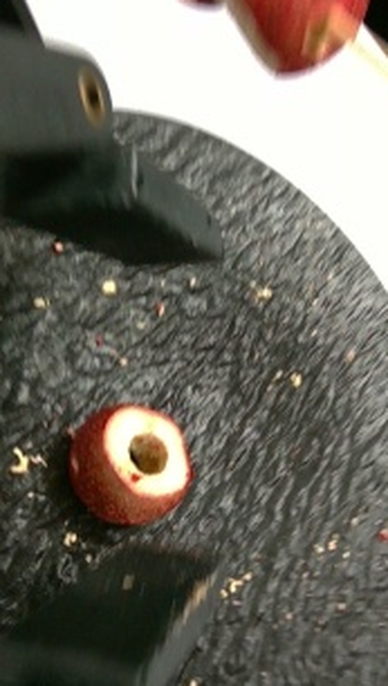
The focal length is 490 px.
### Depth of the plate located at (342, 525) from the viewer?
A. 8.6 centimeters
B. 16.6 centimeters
B

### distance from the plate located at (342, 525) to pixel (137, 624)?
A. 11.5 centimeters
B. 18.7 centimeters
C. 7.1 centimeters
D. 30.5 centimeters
A

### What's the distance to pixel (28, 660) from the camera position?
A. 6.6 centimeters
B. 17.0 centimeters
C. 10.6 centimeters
A

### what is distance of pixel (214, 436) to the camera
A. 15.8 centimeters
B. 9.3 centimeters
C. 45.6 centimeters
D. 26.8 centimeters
A

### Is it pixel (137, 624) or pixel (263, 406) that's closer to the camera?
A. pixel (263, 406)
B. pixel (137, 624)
B

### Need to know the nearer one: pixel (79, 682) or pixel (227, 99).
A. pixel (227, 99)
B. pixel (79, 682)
B

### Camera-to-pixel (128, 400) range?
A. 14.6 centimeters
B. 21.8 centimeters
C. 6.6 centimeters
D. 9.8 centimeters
A

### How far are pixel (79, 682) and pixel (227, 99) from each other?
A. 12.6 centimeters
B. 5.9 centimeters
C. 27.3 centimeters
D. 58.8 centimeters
C

